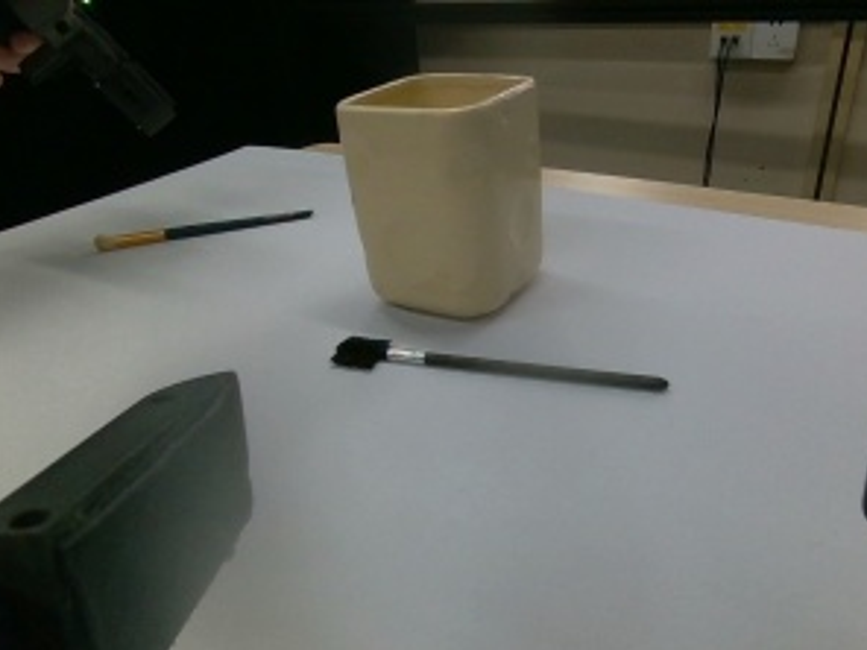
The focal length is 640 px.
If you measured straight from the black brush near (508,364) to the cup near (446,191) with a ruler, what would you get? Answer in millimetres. 85 mm
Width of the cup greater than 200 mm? no
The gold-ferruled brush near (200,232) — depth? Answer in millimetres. 478 mm
